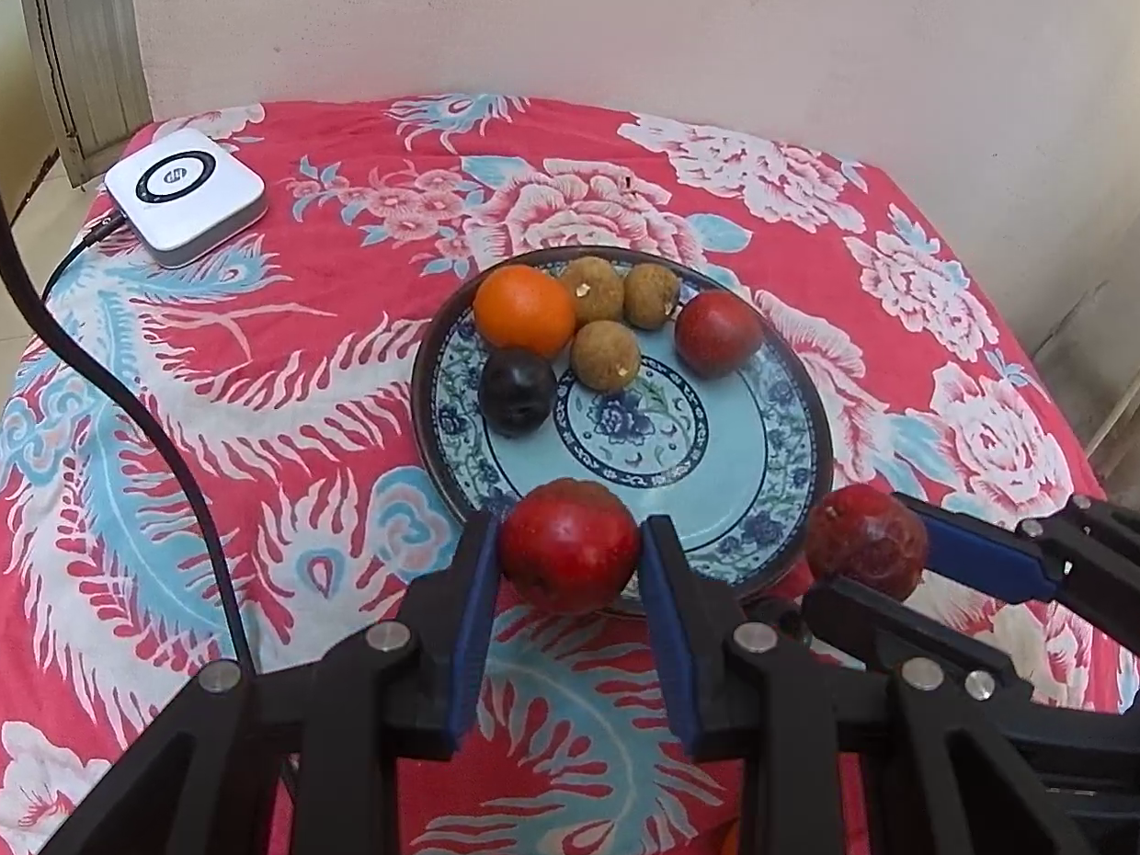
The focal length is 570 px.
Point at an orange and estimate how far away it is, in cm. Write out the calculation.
Position in the image: (523, 306)
Endpoints: (474, 297), (574, 320)
Apparent span = sqrt((574 - 474)^2 + (320 - 297)^2) = 103 px
True span: about 3.3 cm
Distance = focal length * true span / apparent span = 570 * 3.3 / 103 = 18.3 cm
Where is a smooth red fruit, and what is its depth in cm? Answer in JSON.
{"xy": [569, 542], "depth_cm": 10.7}
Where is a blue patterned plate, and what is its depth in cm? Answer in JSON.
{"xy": [733, 455], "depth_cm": 19.4}
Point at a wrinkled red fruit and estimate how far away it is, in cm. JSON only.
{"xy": [865, 534], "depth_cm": 11.3}
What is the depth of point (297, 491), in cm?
15.6
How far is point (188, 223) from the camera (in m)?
0.192
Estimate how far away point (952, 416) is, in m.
0.241
